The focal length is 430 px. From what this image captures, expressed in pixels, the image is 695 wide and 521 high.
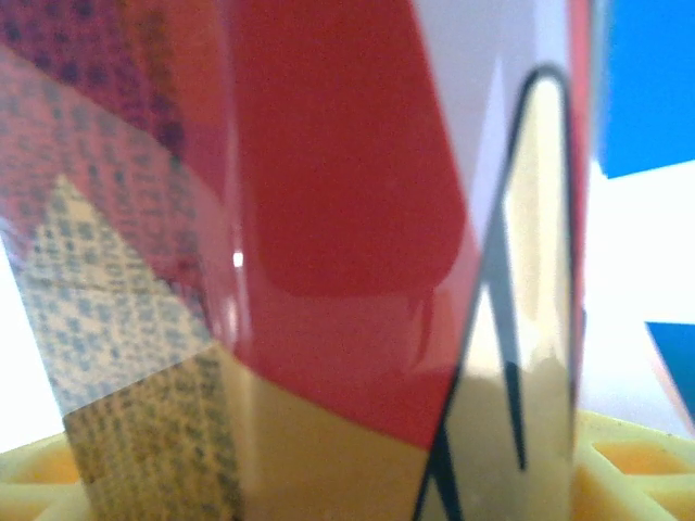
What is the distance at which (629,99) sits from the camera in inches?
9.48

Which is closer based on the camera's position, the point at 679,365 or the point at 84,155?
the point at 84,155

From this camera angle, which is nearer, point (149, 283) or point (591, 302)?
point (149, 283)

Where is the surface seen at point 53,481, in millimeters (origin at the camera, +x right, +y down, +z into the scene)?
(-45, 34, 65)

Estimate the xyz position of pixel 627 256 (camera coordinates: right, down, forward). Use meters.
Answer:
(0.199, -0.002, 0.301)

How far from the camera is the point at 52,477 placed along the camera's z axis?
6.6 centimetres

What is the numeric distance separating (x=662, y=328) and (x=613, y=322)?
1.35 inches

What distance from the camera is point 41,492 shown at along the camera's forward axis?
0.192 ft

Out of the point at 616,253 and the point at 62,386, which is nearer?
the point at 62,386

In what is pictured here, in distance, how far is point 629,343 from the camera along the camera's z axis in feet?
1.140

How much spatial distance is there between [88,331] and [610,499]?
0.076 metres

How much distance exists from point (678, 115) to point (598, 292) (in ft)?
0.496

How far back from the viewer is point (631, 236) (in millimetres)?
290

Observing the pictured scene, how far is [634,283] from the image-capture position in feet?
1.019

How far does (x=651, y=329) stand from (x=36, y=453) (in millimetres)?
385

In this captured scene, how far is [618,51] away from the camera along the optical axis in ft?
0.758

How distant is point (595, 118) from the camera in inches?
10.16
